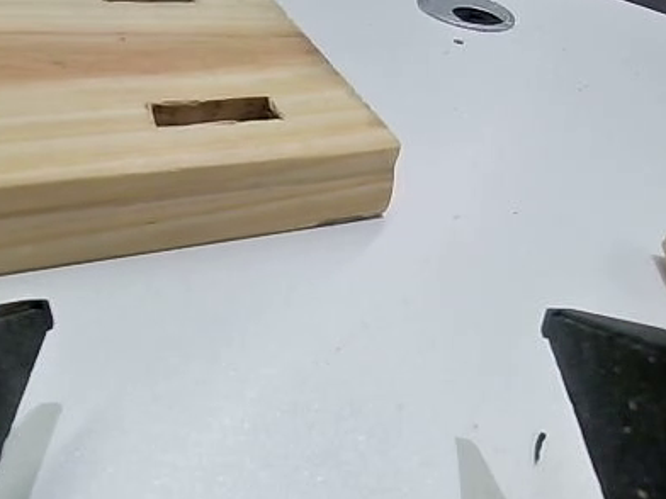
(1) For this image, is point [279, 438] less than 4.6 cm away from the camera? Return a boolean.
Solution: false
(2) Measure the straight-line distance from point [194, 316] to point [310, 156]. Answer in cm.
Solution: About 5.3 cm, straight-line.
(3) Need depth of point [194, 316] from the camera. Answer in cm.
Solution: The camera is 12.4 cm from point [194, 316].
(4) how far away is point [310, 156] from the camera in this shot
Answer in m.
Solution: Estimated at 0.141 m.
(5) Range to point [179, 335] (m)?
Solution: 0.119 m or so.
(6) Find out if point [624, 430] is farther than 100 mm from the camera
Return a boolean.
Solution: false
